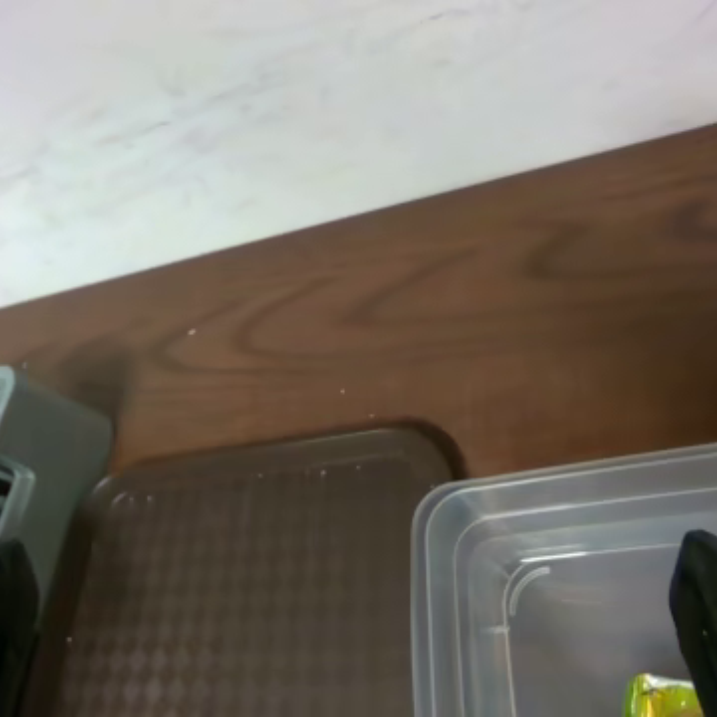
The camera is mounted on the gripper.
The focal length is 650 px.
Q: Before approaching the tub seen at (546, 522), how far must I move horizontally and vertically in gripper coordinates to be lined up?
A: right by 3.7 inches and down by 4.8 inches
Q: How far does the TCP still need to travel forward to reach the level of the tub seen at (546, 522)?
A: about 6.6 inches
